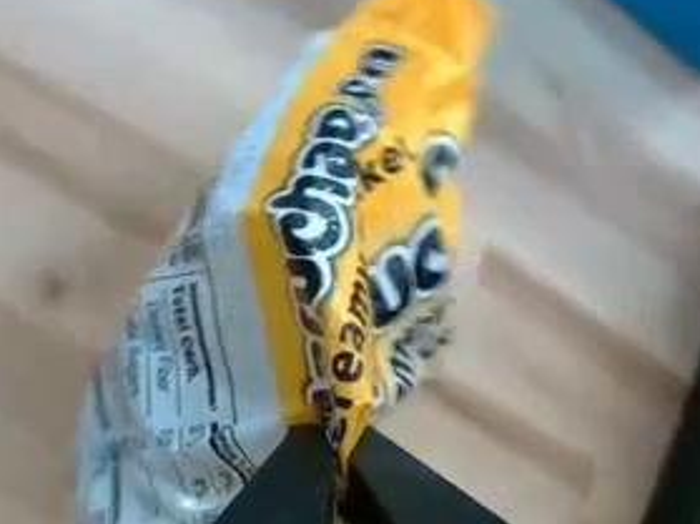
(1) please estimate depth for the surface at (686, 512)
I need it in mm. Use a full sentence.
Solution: The range from the camera to the surface at (686, 512) is 275 mm.
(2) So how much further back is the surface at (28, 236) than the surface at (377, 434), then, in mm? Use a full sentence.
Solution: How much farther the surface at (28, 236) is than the surface at (377, 434) from the camera: 102 mm.
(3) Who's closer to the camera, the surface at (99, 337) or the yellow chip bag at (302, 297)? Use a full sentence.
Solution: Comparing how far the surface at (99, 337) and the yellow chip bag at (302, 297) are from the camera, the nearer is the yellow chip bag at (302, 297).
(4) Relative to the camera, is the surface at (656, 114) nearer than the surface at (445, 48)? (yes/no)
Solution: No.
